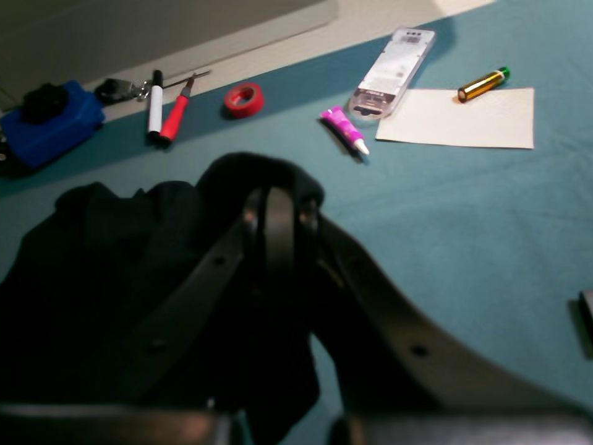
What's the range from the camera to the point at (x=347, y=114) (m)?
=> From where the picture was taken, the point at (x=347, y=114) is about 0.383 meters away.
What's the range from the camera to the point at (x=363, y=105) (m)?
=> From where the picture was taken, the point at (x=363, y=105) is about 0.377 meters away.
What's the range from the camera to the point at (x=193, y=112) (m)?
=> From where the picture was taken, the point at (x=193, y=112) is about 0.440 meters away.
